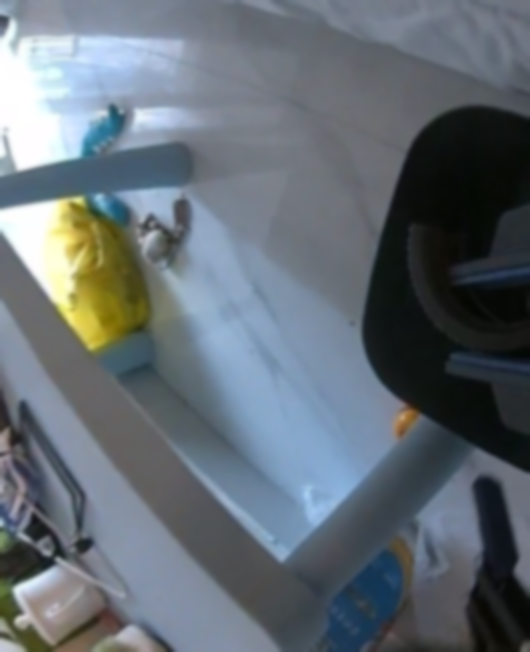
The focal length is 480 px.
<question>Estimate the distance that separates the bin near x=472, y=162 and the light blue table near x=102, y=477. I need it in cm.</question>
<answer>34 cm</answer>
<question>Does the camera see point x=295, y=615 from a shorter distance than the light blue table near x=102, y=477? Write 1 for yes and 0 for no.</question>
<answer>1</answer>
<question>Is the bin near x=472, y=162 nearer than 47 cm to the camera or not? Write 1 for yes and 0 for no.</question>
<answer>1</answer>
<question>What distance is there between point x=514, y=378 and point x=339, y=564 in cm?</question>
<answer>28 cm</answer>
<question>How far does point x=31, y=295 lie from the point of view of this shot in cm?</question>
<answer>42 cm</answer>
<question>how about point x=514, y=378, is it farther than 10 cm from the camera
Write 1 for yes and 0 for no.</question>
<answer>0</answer>
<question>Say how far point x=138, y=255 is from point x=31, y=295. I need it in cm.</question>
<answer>63 cm</answer>
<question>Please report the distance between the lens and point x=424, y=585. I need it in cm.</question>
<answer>69 cm</answer>
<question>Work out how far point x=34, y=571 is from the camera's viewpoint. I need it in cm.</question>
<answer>55 cm</answer>
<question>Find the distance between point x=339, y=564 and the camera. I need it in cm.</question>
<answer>32 cm</answer>
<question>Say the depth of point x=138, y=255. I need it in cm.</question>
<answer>104 cm</answer>
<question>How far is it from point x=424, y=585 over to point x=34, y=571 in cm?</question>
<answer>61 cm</answer>
